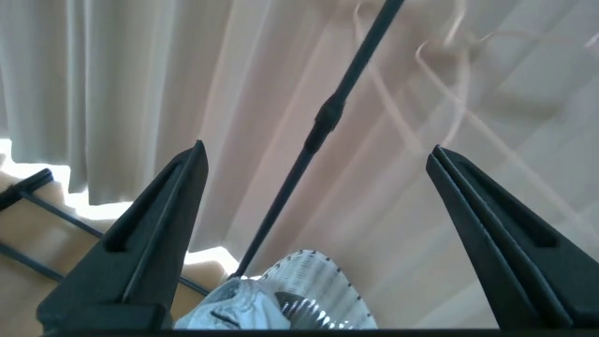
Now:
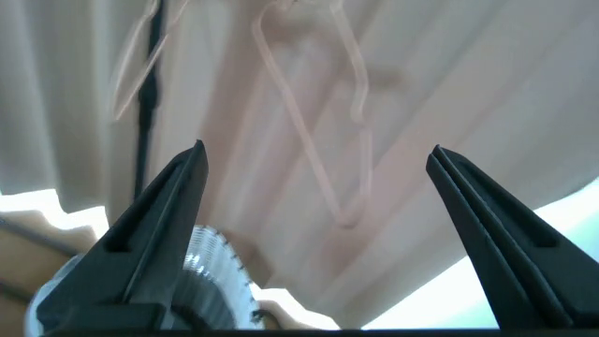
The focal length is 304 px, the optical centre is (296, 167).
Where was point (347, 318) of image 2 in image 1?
out of view
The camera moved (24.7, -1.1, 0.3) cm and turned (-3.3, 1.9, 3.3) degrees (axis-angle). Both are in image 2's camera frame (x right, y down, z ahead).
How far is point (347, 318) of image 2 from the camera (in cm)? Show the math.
Same point in image 1: out of view, so can't triangulate
Depth ≈ 112.9 cm
